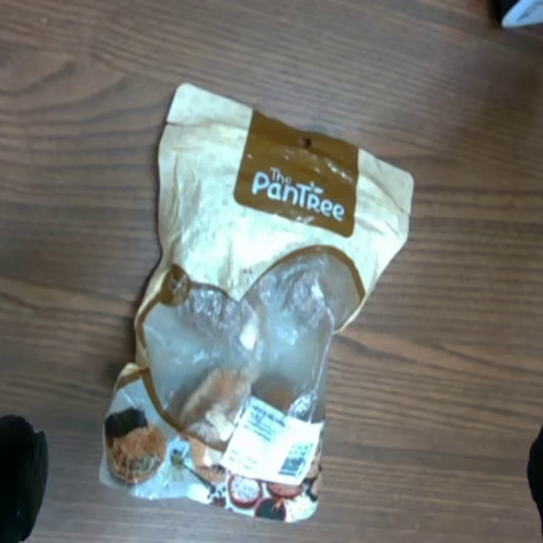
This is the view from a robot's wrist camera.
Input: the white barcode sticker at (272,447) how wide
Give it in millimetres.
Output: Somewhere near 45mm.
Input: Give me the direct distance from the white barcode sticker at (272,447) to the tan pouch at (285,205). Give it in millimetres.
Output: Approximately 131mm.
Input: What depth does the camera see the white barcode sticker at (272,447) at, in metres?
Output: Close to 0.266m.
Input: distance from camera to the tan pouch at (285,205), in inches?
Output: That's 10.3in.
